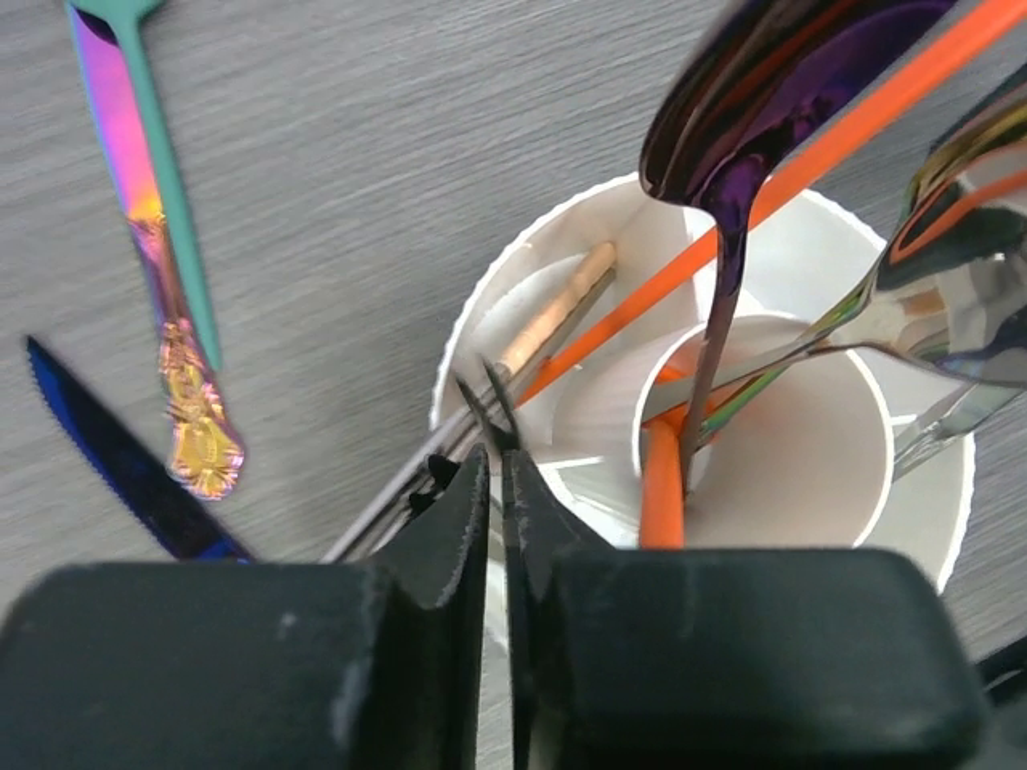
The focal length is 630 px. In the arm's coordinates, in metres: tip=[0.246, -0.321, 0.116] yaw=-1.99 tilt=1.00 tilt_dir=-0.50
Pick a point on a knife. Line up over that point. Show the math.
Knife: at (166, 509)
Going straight down, the gripper lands at: (470, 464)
Offset right in the image ≈ -0.112 m
Offset up in the image ≈ -0.017 m
Image right, in the arm's axes = (cos(yaw), sin(yaw)) = (cos(-1.99), sin(-1.99)) = (-0.407, -0.913)
Image up, in the arm's axes = (-sin(yaw), cos(yaw)) = (0.913, -0.407)
Move = offset right × image right + offset up × image up = -0.112 × (-0.407, -0.913) + (-0.017) × (0.913, -0.407) = (0.030, 0.109) m
Target = tip + move = (0.246, -0.321) + (0.030, 0.109) = (0.276, -0.212) m
Distance to move = √(0.030² + 0.109²) = 0.113 m
Lined up before moving (within 0.02 m)? 0.113 ≥ 0.02, so no
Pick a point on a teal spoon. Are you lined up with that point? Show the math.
Teal spoon: at (166, 172)
Going straight down, the gripper lands at: (470, 464)
Offset right in the image ≈ -0.116 m
Offset up in the image ≈ 0.109 m
Image right, in the arm's axes = (cos(yaw), sin(yaw)) = (cos(-1.99), sin(-1.99)) = (-0.407, -0.913)
Image up, in the arm's axes = (-sin(yaw), cos(yaw)) = (0.913, -0.407)
Move = offset right × image right + offset up × image up = -0.116 × (-0.407, -0.913) + 0.109 × (0.913, -0.407) = (0.147, 0.062) m
Target = tip + move = (0.246, -0.321) + (0.147, 0.062) = (0.393, -0.259) m
Distance to move = √(0.147² + 0.062²) = 0.160 m
Lined up (within 0.02 m)? 0.160 ≥ 0.02, so no
